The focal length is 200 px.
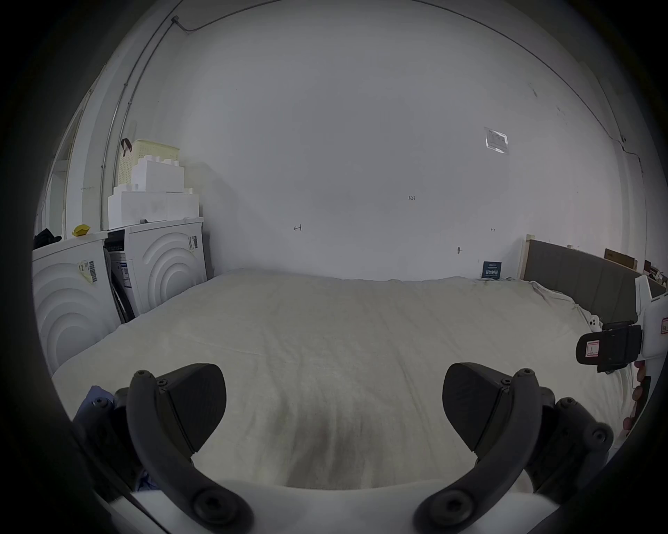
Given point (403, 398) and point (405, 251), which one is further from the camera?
point (405, 251)

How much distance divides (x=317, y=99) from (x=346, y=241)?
2.933 feet

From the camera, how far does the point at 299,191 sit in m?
1.047

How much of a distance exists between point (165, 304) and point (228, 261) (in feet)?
2.042

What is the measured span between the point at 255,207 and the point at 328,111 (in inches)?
28.25

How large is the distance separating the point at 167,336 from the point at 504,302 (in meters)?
1.279

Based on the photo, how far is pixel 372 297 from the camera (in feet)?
2.616

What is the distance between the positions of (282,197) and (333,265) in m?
0.488

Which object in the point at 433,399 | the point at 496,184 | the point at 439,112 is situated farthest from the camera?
the point at 496,184

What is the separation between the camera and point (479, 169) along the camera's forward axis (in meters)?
0.928

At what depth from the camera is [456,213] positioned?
3.323ft

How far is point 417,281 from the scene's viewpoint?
111.2cm

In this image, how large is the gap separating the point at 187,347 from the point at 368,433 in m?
0.467

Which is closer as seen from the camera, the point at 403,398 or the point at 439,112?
the point at 403,398

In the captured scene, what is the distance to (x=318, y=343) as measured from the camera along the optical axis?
481mm

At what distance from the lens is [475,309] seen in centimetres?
64.4

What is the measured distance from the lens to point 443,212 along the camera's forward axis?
1.018m

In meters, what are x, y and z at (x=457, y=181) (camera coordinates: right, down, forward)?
(0.738, -0.517, 0.965)

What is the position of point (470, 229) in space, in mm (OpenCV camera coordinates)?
(848, -240, 1027)

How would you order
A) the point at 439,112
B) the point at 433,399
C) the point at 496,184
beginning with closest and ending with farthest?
the point at 433,399 → the point at 439,112 → the point at 496,184

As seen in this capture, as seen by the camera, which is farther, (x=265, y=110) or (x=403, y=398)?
(x=265, y=110)

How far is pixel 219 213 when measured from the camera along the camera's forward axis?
3.621ft

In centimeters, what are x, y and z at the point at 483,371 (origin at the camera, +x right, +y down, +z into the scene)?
(6.1, 4.3, 5.8)
